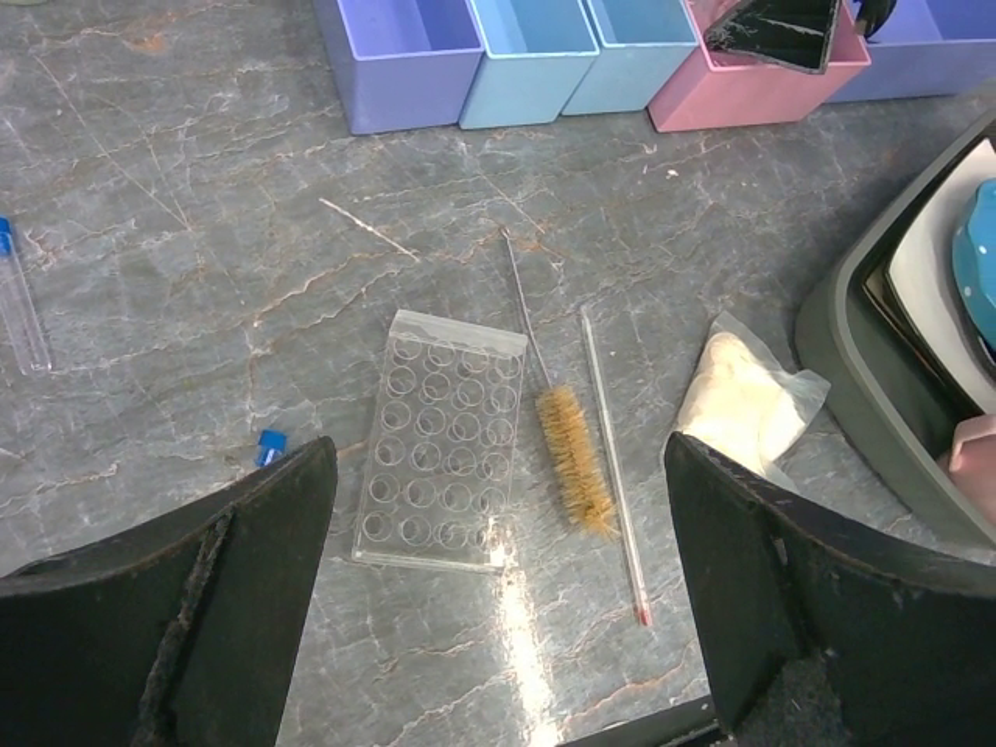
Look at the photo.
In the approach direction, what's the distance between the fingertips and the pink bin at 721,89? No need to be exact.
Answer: 34 centimetres
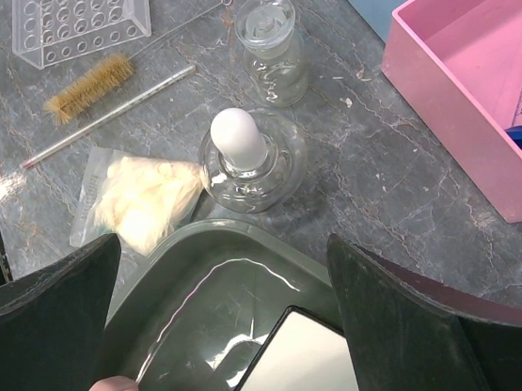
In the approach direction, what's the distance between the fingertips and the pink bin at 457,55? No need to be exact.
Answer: 18 centimetres
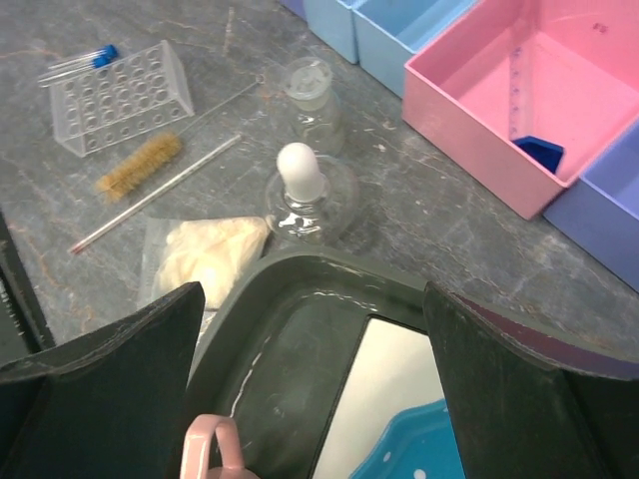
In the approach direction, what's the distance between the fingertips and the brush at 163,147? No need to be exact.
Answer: 24 centimetres
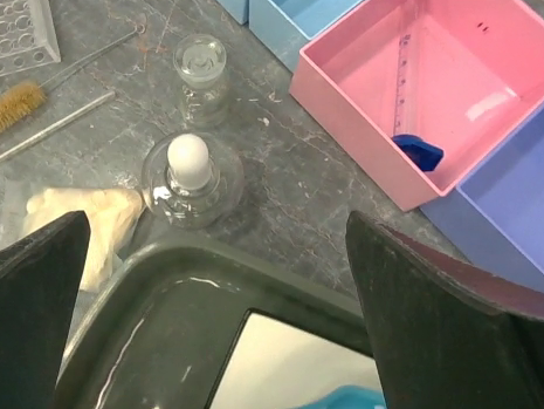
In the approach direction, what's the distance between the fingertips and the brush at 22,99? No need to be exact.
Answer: 22 centimetres
